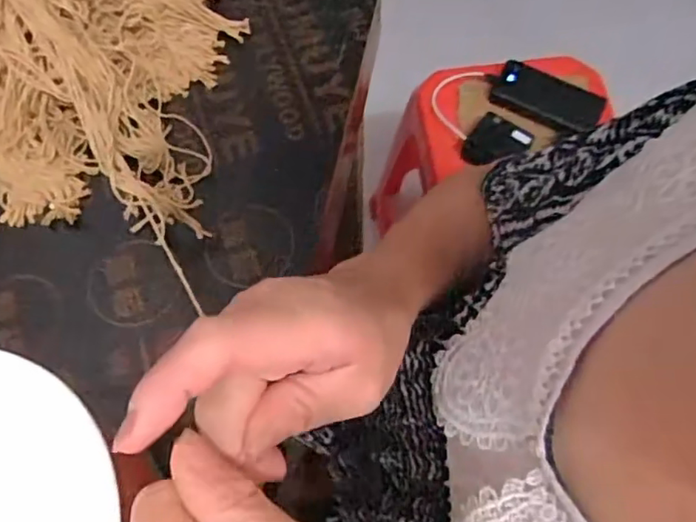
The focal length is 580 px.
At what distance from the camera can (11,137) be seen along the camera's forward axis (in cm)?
42.0

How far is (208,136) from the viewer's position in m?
0.445

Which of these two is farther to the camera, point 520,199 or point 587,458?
point 520,199

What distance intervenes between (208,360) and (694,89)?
0.835 feet

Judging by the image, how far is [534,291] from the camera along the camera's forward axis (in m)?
0.283

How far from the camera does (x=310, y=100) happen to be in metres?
0.457

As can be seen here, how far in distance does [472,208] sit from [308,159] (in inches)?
5.20

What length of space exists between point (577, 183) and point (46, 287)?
353 mm

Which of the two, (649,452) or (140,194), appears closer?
(649,452)

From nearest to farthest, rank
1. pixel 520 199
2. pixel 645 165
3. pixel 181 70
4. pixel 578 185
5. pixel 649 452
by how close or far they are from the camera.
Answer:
pixel 649 452, pixel 645 165, pixel 578 185, pixel 520 199, pixel 181 70

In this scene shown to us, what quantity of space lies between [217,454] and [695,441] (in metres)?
0.163

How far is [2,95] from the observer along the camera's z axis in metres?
0.420

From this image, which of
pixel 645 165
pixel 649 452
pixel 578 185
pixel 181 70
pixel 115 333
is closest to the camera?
pixel 649 452

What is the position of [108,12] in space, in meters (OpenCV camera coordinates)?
(-0.185, -0.192, 0.444)

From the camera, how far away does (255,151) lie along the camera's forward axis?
0.442 meters

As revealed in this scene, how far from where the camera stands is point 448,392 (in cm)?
29.5

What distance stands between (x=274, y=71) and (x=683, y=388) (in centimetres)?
37.4

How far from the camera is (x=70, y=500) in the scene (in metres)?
0.233

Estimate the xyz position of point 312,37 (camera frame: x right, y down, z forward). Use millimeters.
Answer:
(-30, -186, 480)

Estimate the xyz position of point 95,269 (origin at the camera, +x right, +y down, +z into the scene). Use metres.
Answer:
(-0.179, 0.006, 0.409)

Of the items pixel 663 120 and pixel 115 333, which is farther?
pixel 115 333

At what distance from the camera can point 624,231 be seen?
10.08 inches

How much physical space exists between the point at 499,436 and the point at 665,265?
101 millimetres
